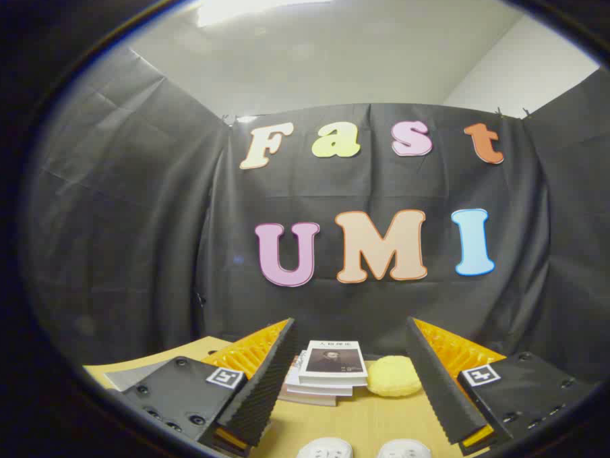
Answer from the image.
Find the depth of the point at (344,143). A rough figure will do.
~1.02 metres

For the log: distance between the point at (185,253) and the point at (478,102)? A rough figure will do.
~2.39 metres

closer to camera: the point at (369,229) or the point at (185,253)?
the point at (369,229)

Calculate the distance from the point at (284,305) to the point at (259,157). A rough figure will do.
~0.89 metres

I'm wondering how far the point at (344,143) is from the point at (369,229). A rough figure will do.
~0.52 metres

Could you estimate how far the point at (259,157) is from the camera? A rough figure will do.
~1.17 metres

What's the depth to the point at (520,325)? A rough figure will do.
~0.50 metres

